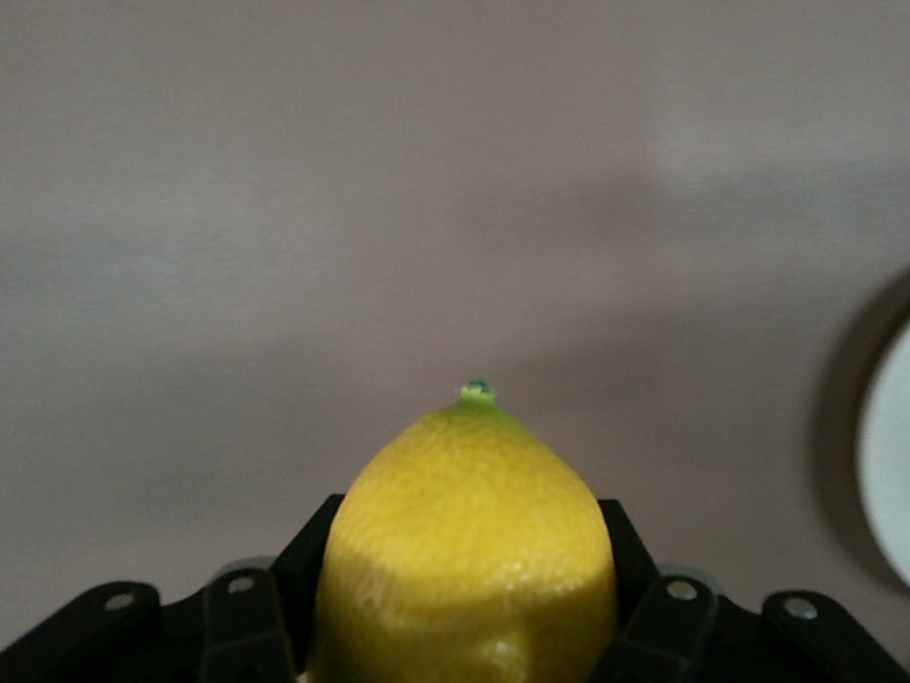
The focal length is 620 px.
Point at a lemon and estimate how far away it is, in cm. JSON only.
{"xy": [467, 571], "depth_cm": 10.3}
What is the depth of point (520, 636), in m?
0.101
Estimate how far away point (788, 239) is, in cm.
29.9
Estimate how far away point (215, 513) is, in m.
0.296
